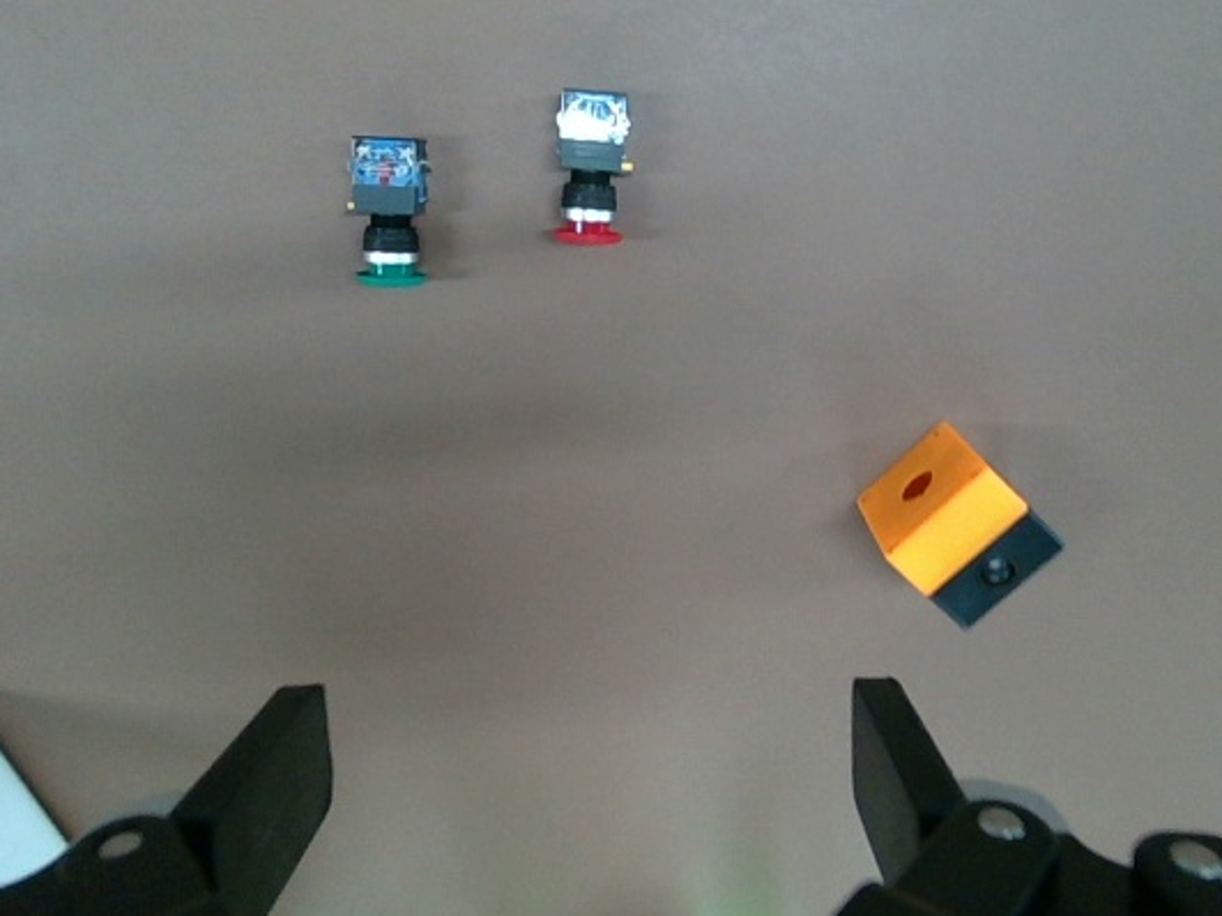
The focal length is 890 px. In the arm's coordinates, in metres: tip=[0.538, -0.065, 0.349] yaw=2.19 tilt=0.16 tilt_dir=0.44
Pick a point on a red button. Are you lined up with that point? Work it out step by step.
Red button: at (585, 166)
Spot straight below the gripper: (641, 311)
Gap right in the image ≈ -0.027 m
Gap up in the image ≈ 0.081 m
Image right, in the arm's axes = (cos(yaw), sin(yaw)) = (cos(2.19), sin(2.19)) = (-0.580, 0.814)
Image up, in the arm's axes = (-sin(yaw), cos(yaw)) = (-0.814, -0.580)
Move = gap right × image right + gap up × image up = -0.027 × (-0.580, 0.814) + 0.081 × (-0.814, -0.580) = (-0.050, -0.069) m
Target = tip + move = (0.538, -0.065) + (-0.050, -0.069) = (0.488, -0.134) m
Length of the move = √((-0.050)² + (-0.069)²) = 0.085 m
Lined up (within 0.02 m)? 0.085 ≥ 0.02, so no
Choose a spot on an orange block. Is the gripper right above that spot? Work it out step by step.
Orange block: at (953, 518)
Spot straight below the gripper: (641, 311)
Gap right in the image ≈ 0.162 m
Gap up in the image ≈ -0.095 m
Image right, in the arm's axes = (cos(yaw), sin(yaw)) = (cos(2.19), sin(2.19)) = (-0.580, 0.814)
Image up, in the arm's axes = (-sin(yaw), cos(yaw)) = (-0.814, -0.580)
Move = gap right × image right + gap up × image up = 0.162 × (-0.580, 0.814) + (-0.095) × (-0.814, -0.580) = (-0.017, 0.187) m
Target = tip + move = (0.538, -0.065) + (-0.017, 0.187) = (0.521, 0.122) m
Length of the move = √((-0.017)² + 0.187²) = 0.188 m
Lined up (within 0.02 m)? 0.188 ≥ 0.02, so no
